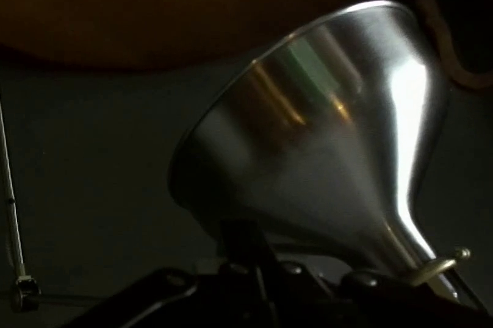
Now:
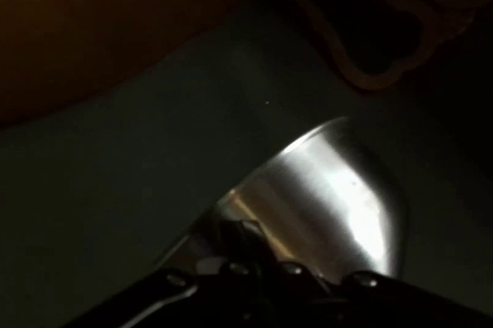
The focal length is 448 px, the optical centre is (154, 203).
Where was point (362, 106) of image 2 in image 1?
[460, 102]
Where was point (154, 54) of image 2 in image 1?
[285, 29]
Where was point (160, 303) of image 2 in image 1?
on the gripper
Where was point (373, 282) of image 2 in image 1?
on the gripper
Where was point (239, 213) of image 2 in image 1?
moved
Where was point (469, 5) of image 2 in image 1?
out of view
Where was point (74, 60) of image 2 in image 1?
[222, 26]
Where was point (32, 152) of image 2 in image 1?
[171, 97]
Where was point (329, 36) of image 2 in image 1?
[441, 32]
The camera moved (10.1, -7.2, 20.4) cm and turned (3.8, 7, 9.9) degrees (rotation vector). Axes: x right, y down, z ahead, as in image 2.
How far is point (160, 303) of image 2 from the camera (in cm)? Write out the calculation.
In image 1: it moves with the camera, so can't triangulate
Depth ≈ 11.0 cm
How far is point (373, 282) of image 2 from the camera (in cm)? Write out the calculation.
In image 1: it moves with the camera, so can't triangulate
Depth ≈ 11.8 cm
